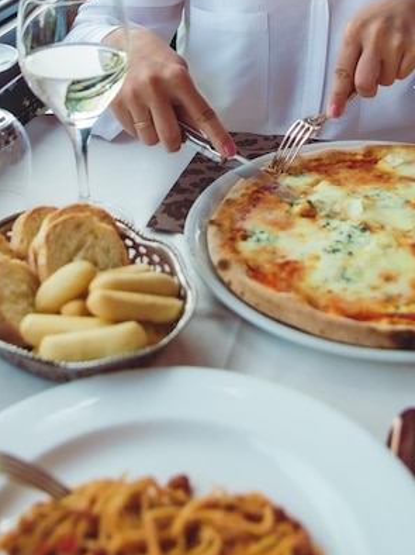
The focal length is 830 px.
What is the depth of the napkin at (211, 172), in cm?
125.3
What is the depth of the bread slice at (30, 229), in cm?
97.1
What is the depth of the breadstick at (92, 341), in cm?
78.9
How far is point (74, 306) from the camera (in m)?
0.836
